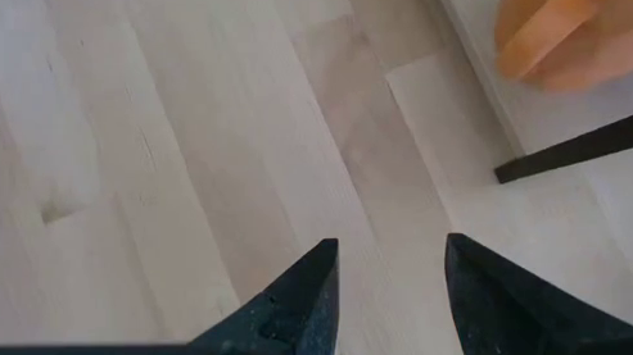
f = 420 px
(1) Depth check: is pixel (120, 191) in front of the orange mug at (607, 18) from the camera's point of view?
Solution: No.
(2) Which object, pixel (505, 277) or pixel (112, 233), has more distance to the camera?
Solution: Pixel (112, 233).
(3) Camera-to-pixel (455, 45) range? No need to be exact. Don't use digits.
Solution: Eleven inches.
(4) What's the camera depth reading for pixel (197, 28)? No need to be exact. Don't use digits.
Solution: Eleven inches.
(5) Is pixel (487, 168) less than 4 inches from the camera?
Solution: No.
(6) If I'm looking through this camera, how far away is pixel (68, 205)? No need to be exact. Don't use digits.
Solution: Eleven inches.
